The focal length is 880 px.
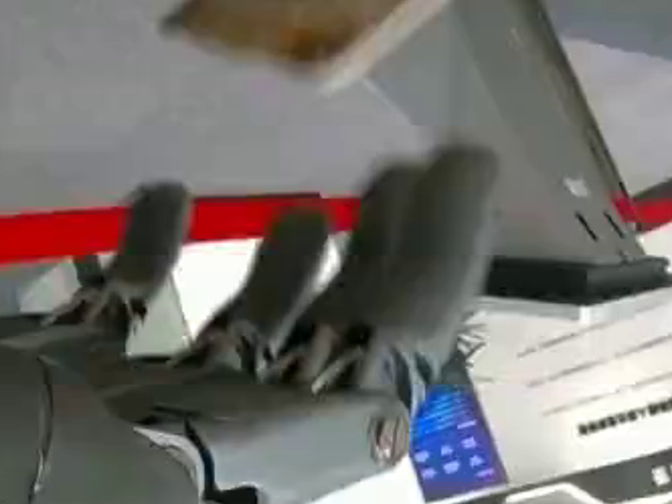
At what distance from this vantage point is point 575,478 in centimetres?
795.8

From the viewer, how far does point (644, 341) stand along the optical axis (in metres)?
7.458

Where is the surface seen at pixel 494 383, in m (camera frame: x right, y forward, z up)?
(1.491, 8.329, -1.226)

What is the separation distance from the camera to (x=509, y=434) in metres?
8.329

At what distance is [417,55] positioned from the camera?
50.60 inches

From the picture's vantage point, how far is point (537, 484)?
26.842 feet

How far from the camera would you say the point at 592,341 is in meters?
7.728

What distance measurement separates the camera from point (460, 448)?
8662mm

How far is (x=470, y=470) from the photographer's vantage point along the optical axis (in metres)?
8.632

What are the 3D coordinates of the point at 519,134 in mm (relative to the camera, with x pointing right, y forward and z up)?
(254, 1212, 164)

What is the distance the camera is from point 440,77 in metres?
1.264
